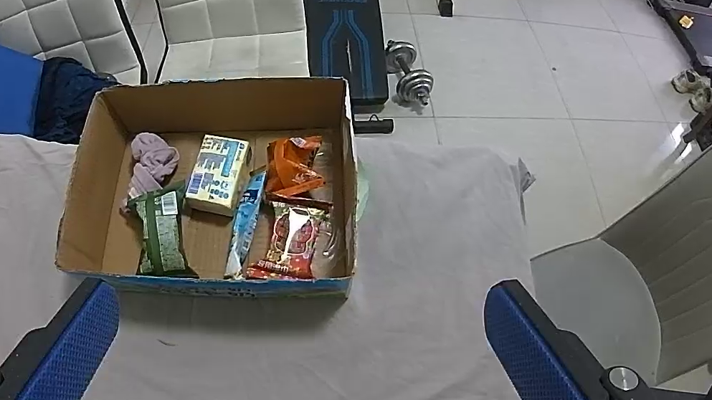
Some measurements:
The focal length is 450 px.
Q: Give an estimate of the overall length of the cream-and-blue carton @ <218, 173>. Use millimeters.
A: Maybe 97 mm.
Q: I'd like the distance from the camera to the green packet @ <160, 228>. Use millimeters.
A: The camera is 487 mm from the green packet @ <160, 228>.
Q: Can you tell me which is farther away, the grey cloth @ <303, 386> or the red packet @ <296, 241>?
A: The red packet is further.
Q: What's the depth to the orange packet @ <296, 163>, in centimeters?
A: I'd say 54.4 cm.
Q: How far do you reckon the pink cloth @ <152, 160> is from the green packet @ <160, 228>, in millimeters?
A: approx 100 mm
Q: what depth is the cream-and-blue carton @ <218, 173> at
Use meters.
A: Estimated at 0.532 m.
